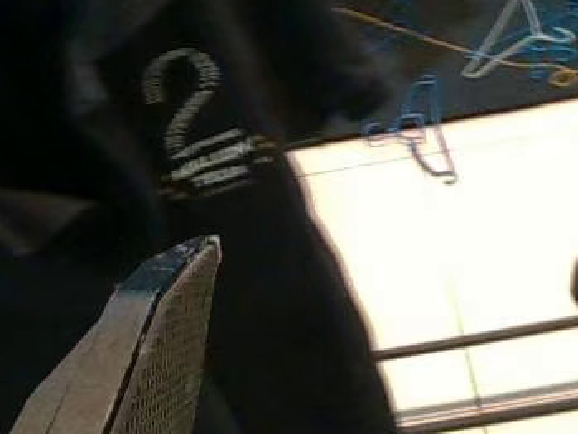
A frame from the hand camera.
Of the spot at pixel (457, 111) and the spot at pixel (184, 365), the camera is farther from the spot at pixel (457, 111).
The camera is separated from the spot at pixel (567, 350) by 88.7 cm.
The estimated depth of the spot at pixel (176, 356) from the camera is 9.1 cm.
Seen from the camera, the spot at pixel (572, 40) lies at a depth of 129.7 cm.
The spot at pixel (396, 143) sits 120.8 cm from the camera.
The straight-line distance between the spot at pixel (457, 111) and the spot at pixel (567, 350) is 51.2 cm.
